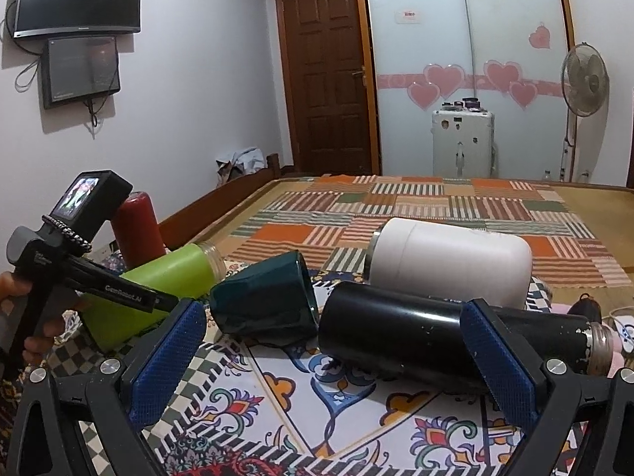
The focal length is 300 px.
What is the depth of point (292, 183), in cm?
141.4
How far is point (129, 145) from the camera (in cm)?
122.9
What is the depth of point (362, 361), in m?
0.194
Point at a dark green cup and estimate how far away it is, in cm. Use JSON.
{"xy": [268, 299], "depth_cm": 22.9}
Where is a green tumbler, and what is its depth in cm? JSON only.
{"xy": [187, 272], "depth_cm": 29.6}
